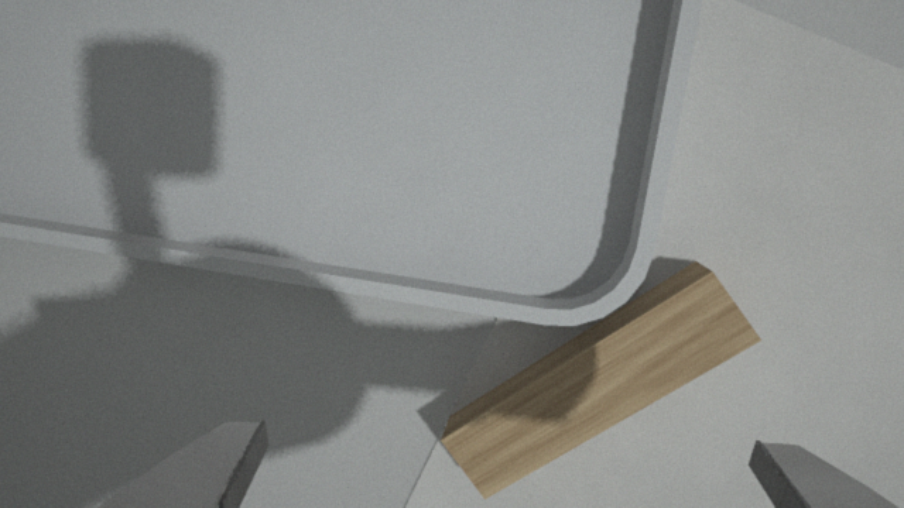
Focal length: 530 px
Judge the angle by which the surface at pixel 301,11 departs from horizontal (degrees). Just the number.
0

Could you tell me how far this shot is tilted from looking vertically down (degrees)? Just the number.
13

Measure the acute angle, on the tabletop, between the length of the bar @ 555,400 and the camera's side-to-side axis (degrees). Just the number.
37

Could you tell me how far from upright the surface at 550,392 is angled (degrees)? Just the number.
90

